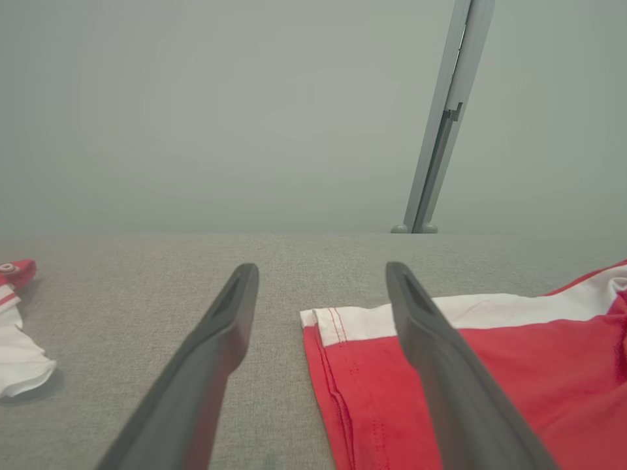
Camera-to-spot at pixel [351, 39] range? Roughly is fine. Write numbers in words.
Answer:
fifty-three centimetres
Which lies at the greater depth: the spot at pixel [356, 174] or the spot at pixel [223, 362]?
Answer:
the spot at pixel [356, 174]
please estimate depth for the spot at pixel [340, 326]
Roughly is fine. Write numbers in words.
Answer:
twenty-two centimetres
